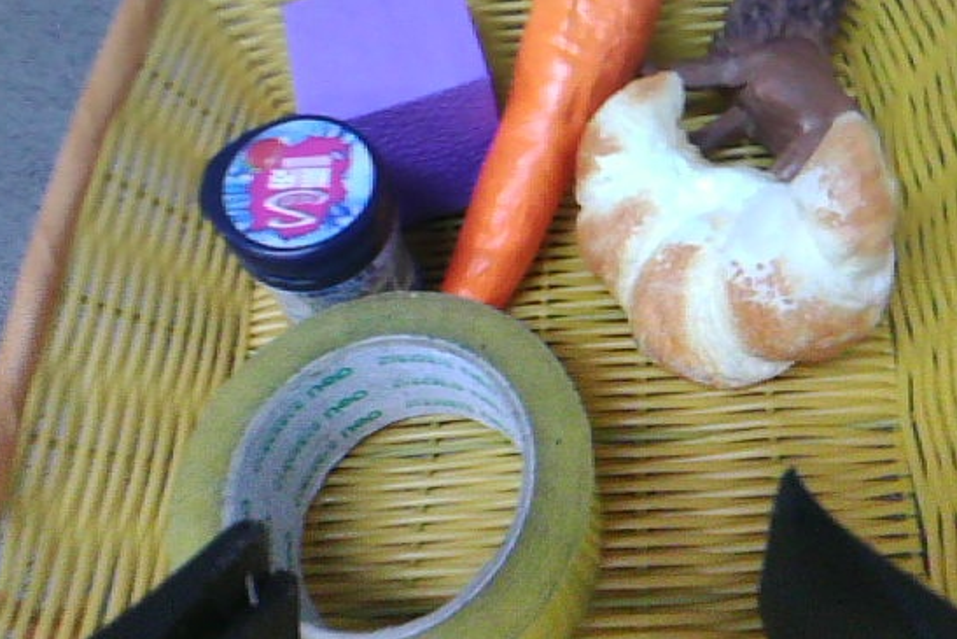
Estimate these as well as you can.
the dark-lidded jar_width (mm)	45
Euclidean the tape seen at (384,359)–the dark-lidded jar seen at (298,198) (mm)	51
